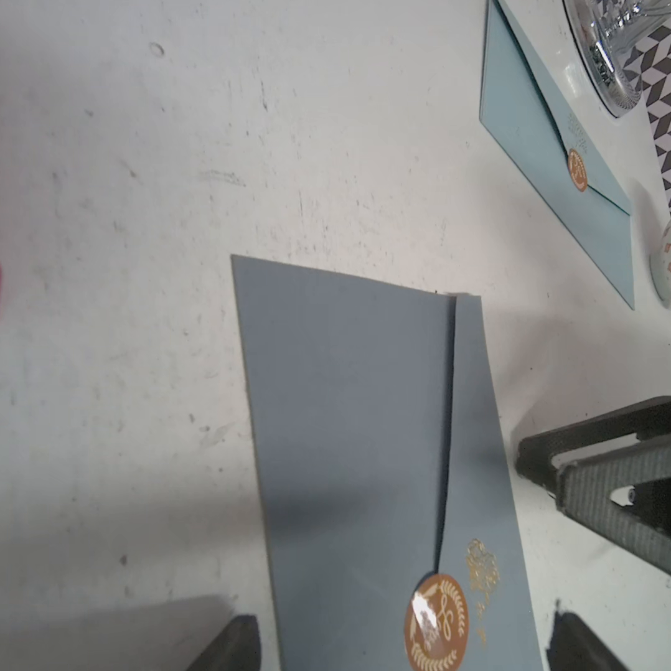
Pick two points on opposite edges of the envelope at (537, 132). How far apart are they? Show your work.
Physical size: about 22.1 cm
Endpoints: (485, 48), (633, 287)
Apparent size = sqrt((633 - 485)^2 + (287 - 48)^2) = 281 px
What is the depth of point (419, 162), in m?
0.19
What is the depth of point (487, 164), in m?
0.23
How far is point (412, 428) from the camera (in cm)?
15.3
